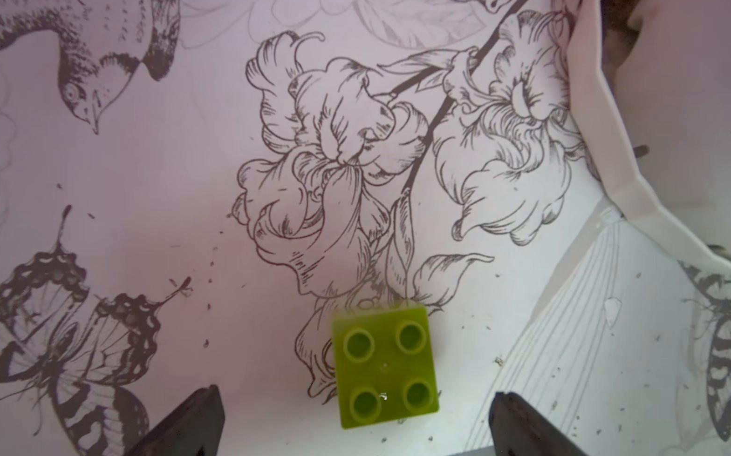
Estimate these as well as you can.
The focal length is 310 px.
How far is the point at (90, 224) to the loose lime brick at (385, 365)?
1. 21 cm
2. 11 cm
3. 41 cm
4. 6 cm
2. 11 cm
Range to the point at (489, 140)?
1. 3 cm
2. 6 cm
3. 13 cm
3. 13 cm
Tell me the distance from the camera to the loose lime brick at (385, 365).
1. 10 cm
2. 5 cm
1. 10 cm
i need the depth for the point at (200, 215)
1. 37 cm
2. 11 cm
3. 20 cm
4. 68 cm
2. 11 cm
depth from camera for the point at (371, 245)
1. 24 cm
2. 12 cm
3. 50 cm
2. 12 cm
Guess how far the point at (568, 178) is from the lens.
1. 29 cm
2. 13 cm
2. 13 cm
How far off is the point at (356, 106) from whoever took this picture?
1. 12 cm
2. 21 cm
1. 12 cm
